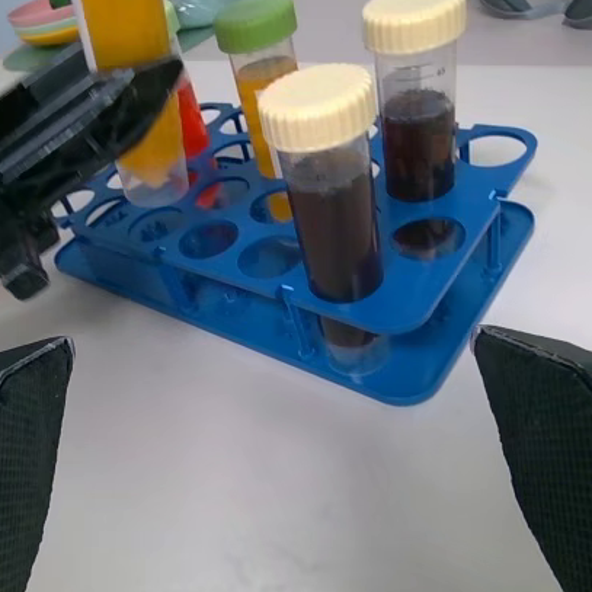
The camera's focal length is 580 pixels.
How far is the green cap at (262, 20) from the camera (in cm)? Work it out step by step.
Real size ≈ 3.4 cm
Endpoints: (215, 33), (294, 13)
Apparent size = √((294 − 215)² + (33 − 13)²) = 81 px
Distance = focal length × real size ÷ apparent size = 580 × 3.4 ÷ 81 = 24.3 cm
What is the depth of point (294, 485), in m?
0.208
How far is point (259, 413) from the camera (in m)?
0.236
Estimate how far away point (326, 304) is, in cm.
21.3
